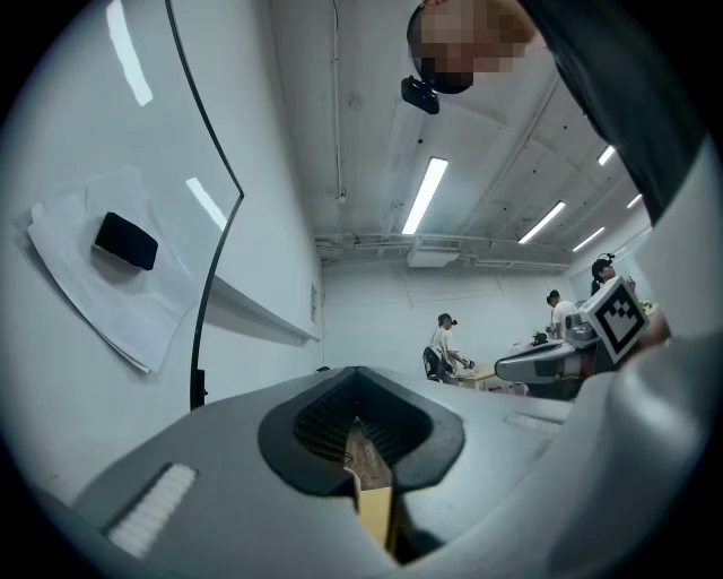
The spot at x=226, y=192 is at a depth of 406 millimetres.
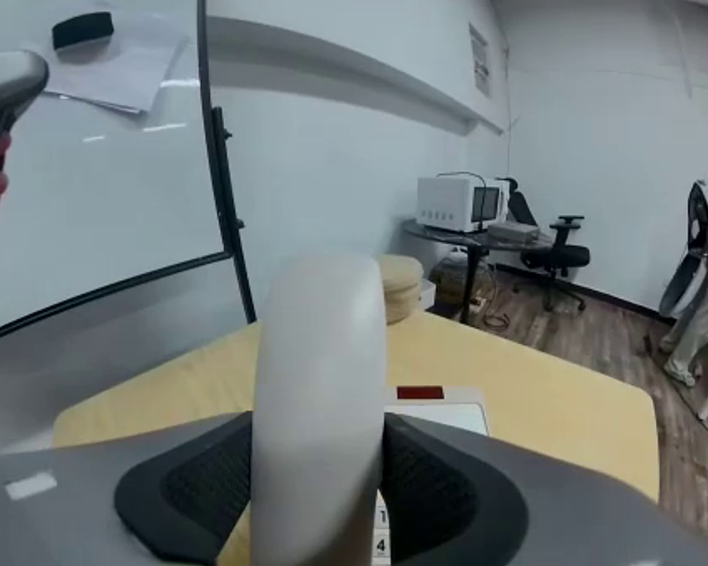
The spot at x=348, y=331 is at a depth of 88 millimetres.
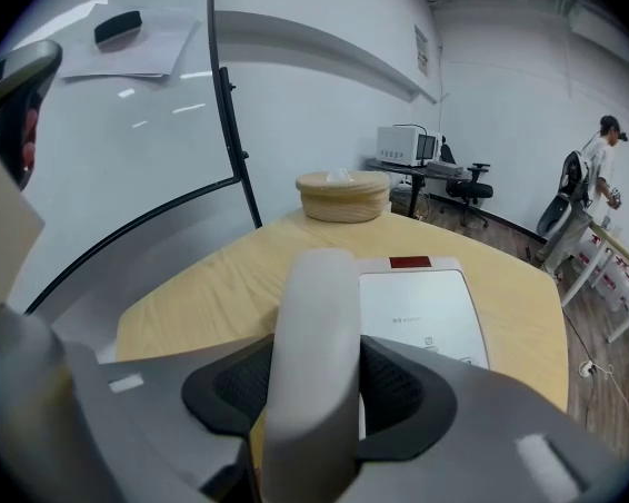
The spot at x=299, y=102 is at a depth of 741 millimetres.
